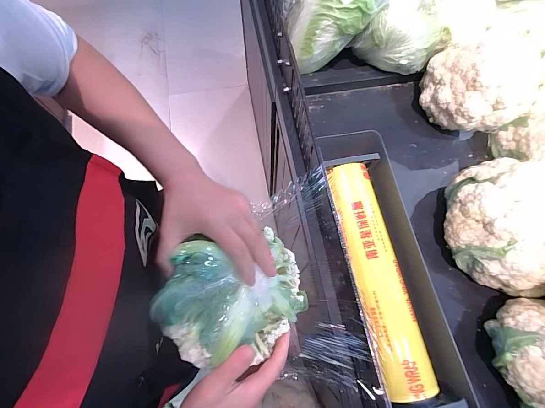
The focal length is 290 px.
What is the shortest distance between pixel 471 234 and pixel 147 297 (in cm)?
52.7

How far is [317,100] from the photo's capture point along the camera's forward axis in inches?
26.96

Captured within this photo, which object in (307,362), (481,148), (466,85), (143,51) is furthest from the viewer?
(143,51)

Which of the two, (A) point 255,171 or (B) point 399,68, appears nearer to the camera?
(B) point 399,68

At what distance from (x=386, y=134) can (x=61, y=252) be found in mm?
635

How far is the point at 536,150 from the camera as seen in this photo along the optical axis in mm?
544

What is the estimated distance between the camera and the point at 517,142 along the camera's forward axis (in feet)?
1.883

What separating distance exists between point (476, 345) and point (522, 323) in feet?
0.334

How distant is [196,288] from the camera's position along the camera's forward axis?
29.4 cm

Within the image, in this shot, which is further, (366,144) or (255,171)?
(255,171)

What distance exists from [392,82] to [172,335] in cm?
70.0

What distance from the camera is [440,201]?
59.5 centimetres

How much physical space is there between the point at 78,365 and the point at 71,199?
114 mm

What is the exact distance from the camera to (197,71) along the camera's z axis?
1766 mm

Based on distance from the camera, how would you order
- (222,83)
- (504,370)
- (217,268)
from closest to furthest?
1. (217,268)
2. (504,370)
3. (222,83)

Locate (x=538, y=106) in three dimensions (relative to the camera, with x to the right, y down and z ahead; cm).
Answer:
(51.3, -18.9, 56.3)

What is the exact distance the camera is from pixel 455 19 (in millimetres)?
681

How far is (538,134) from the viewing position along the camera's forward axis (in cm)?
53.8

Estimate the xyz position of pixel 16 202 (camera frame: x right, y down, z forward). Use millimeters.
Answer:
(-154, -1, 175)

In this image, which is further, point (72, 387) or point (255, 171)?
point (255, 171)

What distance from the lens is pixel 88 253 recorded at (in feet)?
0.681

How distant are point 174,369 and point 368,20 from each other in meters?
0.712

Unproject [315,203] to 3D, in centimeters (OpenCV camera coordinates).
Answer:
(7.7, -0.1, 52.5)
